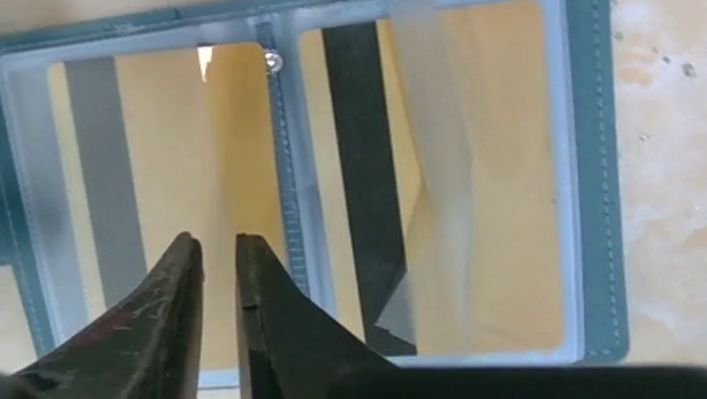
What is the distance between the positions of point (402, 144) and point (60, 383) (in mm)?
123

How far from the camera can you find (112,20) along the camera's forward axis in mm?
168

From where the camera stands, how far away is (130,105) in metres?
0.175

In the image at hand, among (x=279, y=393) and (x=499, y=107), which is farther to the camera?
(x=499, y=107)

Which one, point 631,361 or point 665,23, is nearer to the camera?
point 665,23

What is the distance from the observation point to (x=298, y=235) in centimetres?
18.6

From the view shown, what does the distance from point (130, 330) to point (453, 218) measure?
112 mm

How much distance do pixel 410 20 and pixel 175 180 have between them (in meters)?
0.072

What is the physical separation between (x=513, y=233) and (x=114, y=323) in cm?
12.2

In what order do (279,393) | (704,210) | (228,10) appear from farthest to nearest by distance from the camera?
(704,210) > (228,10) > (279,393)

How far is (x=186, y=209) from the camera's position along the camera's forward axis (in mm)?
183

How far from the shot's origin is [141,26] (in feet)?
0.556

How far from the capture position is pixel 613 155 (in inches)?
7.27

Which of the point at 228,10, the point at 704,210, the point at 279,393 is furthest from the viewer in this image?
the point at 704,210

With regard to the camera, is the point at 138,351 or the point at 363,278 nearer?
the point at 138,351

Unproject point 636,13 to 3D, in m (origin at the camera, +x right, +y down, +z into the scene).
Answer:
(0.066, -0.044, 0.175)

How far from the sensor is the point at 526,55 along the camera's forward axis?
17.6 centimetres

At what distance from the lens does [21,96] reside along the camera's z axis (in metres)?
0.173

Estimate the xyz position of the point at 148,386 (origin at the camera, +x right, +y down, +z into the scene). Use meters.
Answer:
(-0.021, 0.020, 0.072)

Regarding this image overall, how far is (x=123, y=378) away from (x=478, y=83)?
0.127 metres

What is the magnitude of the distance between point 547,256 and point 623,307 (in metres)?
0.025

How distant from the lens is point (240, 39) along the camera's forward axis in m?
0.172

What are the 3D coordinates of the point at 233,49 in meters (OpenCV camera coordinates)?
(-0.030, -0.038, 0.172)
